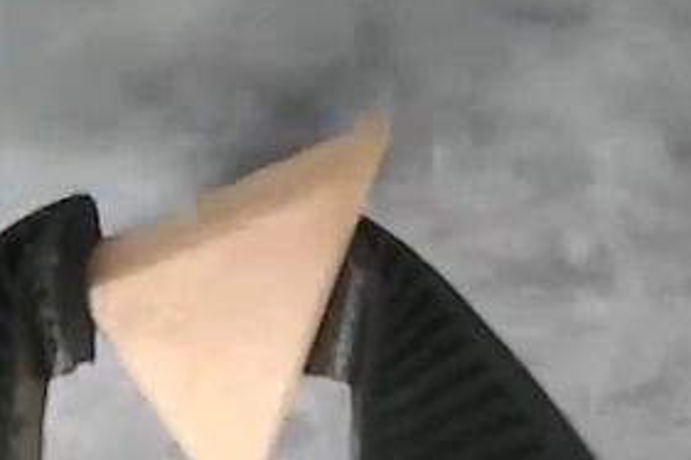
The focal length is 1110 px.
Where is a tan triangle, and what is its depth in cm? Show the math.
Location: (212, 298)
Opposite edges: (102, 243), (318, 324)
Apparent span = √((318 − 102)² + (324 − 243)²) = 231 px
Actual span ≈ 2.4 cm
Distance = focal length × actual span ÷ apparent span = 1110 × 2.4 ÷ 231 = 11.5 cm
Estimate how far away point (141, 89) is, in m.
0.132
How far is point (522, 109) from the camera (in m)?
0.129
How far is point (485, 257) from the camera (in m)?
0.138
